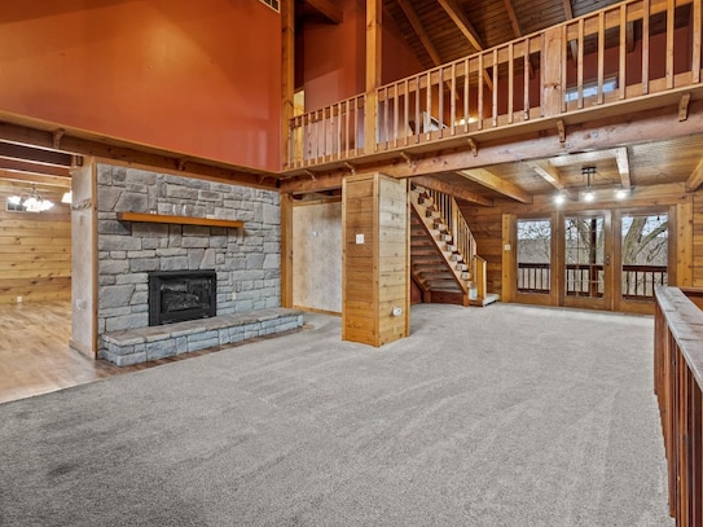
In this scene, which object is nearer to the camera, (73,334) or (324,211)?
(73,334)

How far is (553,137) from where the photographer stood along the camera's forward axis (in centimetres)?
362

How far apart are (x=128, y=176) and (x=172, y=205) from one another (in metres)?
0.59

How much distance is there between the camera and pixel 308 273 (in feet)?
23.5

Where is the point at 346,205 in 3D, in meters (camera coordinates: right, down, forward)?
(-0.07, -0.78, 4.95)

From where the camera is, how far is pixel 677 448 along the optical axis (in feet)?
5.09

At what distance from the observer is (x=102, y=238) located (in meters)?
4.11

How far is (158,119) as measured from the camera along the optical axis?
4413mm

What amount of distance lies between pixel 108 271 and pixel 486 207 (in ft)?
25.3

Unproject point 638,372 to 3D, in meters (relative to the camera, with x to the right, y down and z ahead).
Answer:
(2.75, 1.04, 3.60)

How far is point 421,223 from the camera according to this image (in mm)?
6501

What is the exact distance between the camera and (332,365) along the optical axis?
378 centimetres

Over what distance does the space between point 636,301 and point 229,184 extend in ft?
25.4

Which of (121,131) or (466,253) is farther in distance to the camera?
(466,253)

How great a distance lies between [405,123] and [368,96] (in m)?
0.77

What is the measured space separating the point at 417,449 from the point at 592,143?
3.11 metres

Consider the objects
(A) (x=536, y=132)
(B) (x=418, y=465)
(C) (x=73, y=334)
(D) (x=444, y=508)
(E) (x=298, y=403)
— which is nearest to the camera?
(D) (x=444, y=508)

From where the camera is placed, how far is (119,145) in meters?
4.21

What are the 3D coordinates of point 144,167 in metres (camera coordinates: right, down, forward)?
(-2.52, -1.16, 4.46)

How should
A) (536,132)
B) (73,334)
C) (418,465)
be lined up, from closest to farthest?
(418,465), (536,132), (73,334)

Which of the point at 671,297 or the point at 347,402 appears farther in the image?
the point at 347,402

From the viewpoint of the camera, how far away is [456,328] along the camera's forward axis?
18.5ft

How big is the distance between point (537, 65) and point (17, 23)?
7.58 meters
